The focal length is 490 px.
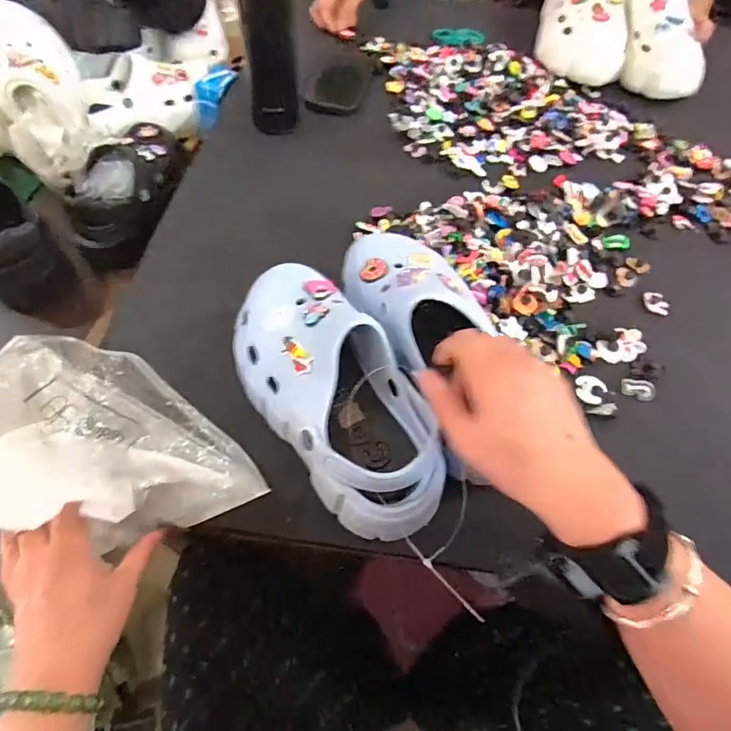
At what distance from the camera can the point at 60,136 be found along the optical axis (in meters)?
0.615

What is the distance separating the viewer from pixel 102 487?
1.233 ft

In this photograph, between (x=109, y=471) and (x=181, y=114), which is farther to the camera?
(x=181, y=114)

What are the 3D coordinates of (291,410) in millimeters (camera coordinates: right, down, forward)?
(-59, 36, 389)

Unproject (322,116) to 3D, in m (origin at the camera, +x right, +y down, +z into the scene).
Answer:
(-0.061, -0.351, 0.678)

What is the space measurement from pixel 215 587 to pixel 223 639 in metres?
0.052

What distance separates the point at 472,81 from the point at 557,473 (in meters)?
0.663

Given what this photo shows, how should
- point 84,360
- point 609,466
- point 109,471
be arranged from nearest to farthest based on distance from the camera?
point 609,466, point 109,471, point 84,360

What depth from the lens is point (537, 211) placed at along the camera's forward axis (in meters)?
0.576

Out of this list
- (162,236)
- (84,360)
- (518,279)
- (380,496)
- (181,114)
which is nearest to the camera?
(380,496)

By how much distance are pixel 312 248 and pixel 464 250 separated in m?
0.198

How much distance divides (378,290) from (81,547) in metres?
0.302

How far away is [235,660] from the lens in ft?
1.640

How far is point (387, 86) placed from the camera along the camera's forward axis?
2.370 feet

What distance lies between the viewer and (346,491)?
1.183 feet

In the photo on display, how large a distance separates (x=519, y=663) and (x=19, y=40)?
0.938 metres

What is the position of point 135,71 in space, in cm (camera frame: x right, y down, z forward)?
(-35.0, -44.6, 72.9)

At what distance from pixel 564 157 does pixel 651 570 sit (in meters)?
0.563

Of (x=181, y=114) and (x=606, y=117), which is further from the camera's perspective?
(x=181, y=114)

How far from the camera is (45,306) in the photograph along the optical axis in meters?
0.639

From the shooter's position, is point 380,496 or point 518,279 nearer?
point 380,496

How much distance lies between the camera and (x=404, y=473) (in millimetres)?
353

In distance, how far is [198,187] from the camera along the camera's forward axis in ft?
1.950
